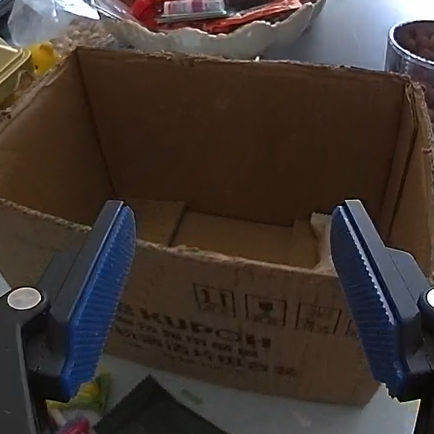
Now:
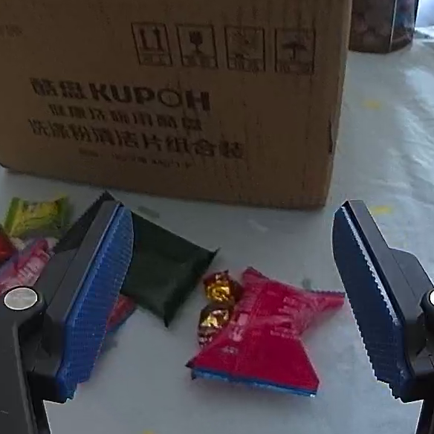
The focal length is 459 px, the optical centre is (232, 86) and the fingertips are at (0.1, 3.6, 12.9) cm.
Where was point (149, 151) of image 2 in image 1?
[198, 358]
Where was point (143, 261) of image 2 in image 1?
out of view
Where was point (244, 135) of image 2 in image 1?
[301, 364]
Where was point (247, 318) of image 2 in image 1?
out of view
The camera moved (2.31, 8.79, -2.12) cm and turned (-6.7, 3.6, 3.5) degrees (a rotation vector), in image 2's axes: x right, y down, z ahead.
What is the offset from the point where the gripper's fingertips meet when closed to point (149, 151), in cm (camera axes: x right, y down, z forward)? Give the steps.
In image 1: (198, 358)
Lens distortion: too large to triangulate
Depth by eye ≈ 25.9 cm
Right of the camera = (x − centre x) × depth ÷ focal length = (149 − 232) × 25.9 ÷ 459 = -4.7 cm
Down from the camera = (y − centre y) × depth ÷ focal length = (151 − 86) × 25.9 ÷ 459 = 3.7 cm
From the fingertips = (right, down, depth) − fingertips = (-4.7, 3.7, 25.9) − (0.1, 3.6, 12.9) = (-4.8, 0.1, 13.0) cm
Between the fingers? no
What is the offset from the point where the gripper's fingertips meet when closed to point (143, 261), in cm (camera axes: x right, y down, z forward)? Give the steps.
In image 1: out of view, so can't triangulate
Depth by eye ≈ 24.3 cm
Right of the camera ≈ -5.1 cm
Down from the camera ≈ 9.9 cm
From the fingertips = (right, down, depth) − fingertips = (-5.1, 9.9, 24.3) − (0.1, 3.6, 12.9) = (-5.2, 6.3, 11.4) cm
Between the fingers? no
